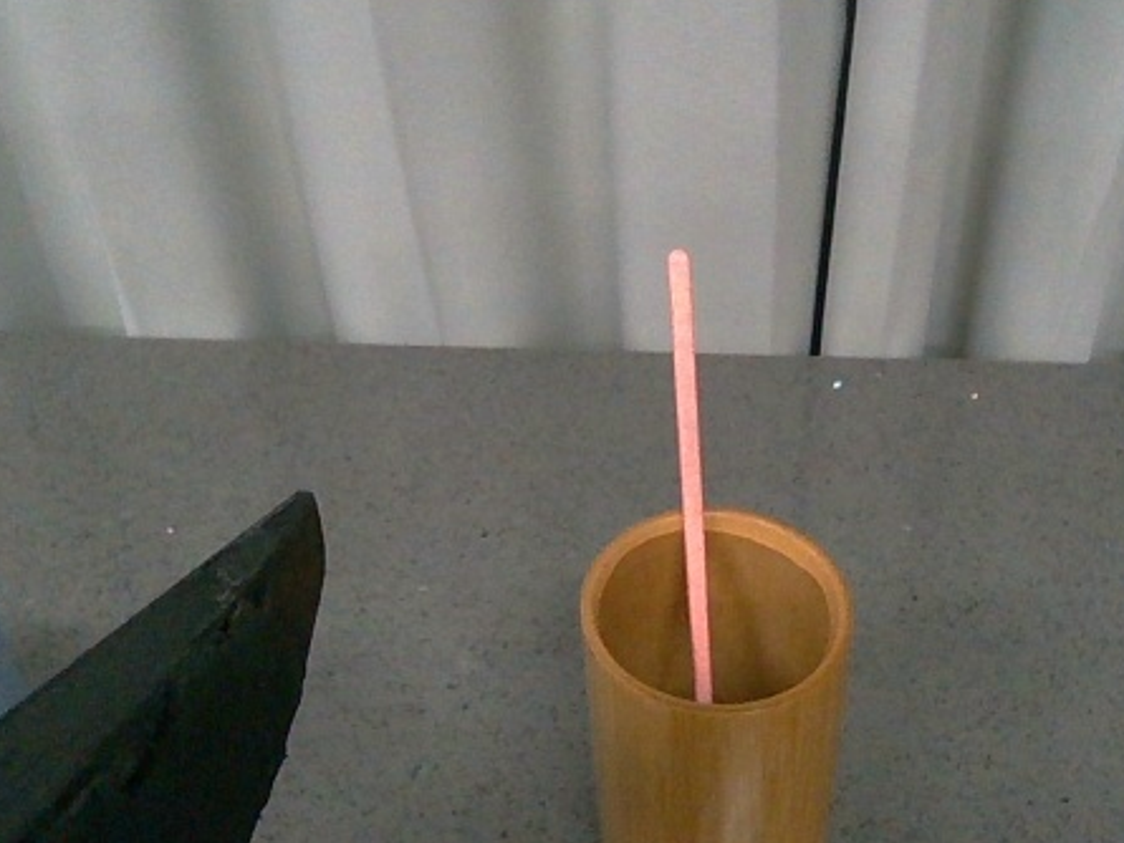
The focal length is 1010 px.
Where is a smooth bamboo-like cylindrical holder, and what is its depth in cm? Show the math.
Location: (716, 791)
Opposite edges: (589, 700), (844, 700)
Size in the image = 844 − 589 = 255 px
Real size ≈ 7.3 cm
Distance = focal length × real size ÷ size in the image = 1010 × 7.3 ÷ 255 = 28.9 cm
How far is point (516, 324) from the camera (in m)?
0.668
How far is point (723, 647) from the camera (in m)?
0.350
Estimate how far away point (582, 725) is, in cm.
41.1
